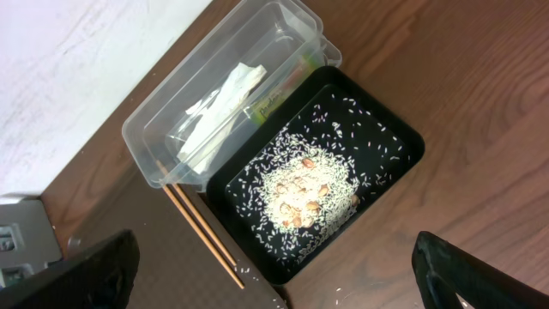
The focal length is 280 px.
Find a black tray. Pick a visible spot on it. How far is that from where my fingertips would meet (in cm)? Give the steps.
Where the fingertips would meet: at (271, 255), depth: about 9.5 cm
Black tray: at (386, 140), depth: about 38.3 cm
Ahead = object depth - fingertip depth = 38.3 - 9.5 = 28.8 cm
Right of the fingertips: about 15.8 cm
Down from the fingertips: about -5.3 cm
Straight-line distance = sqrt(ahead^2 + right^2 + down^2) = sqrt(28.8^2 + 15.8^2 + (-5.3)^2) = 33.3 cm
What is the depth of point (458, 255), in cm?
7.4
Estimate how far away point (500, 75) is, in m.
0.35
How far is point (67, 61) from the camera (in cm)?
46.6
